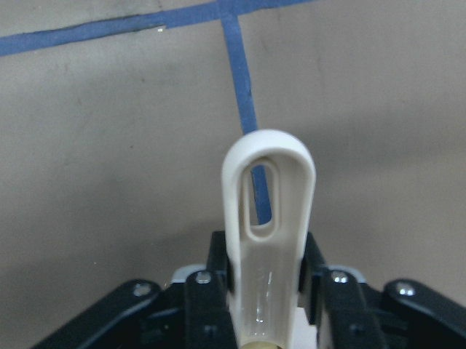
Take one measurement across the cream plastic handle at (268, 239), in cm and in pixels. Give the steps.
Physical size ~ 3.2 cm
Edge pixels: (226, 239), (305, 239)
Size in the image = 305 - 226 = 79 px
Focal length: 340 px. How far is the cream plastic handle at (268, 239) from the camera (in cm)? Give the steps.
Distance from the camera = focal length * physical size / size in the image = 340 * 3.2 / 79 = 13.8 cm
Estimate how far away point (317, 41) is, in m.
0.207
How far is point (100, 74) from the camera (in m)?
0.202
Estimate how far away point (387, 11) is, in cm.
20.7
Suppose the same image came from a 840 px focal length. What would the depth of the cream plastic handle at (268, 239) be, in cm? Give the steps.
Distance from the camera = focal length * physical size / size in the image = 840 * 3.2 / 79 = 34.0 cm
